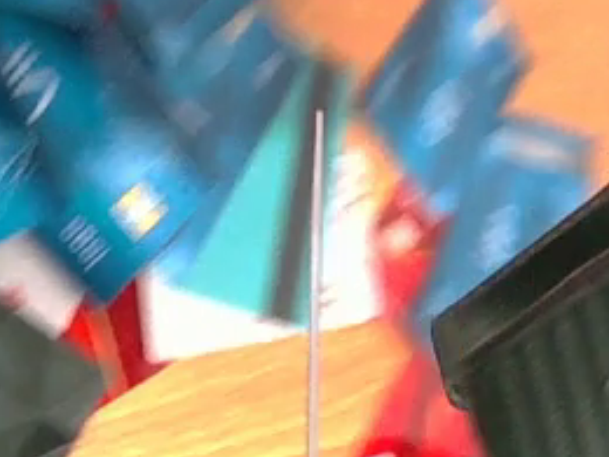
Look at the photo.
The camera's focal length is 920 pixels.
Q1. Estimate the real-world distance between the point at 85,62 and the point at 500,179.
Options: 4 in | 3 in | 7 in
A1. 7 in

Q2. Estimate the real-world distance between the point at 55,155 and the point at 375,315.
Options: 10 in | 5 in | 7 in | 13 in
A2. 5 in

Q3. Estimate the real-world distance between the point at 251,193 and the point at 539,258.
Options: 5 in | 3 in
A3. 5 in

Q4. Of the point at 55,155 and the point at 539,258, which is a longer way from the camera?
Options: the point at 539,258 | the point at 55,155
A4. the point at 55,155

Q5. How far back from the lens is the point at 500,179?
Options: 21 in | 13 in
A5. 13 in

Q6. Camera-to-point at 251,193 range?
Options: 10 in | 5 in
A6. 10 in

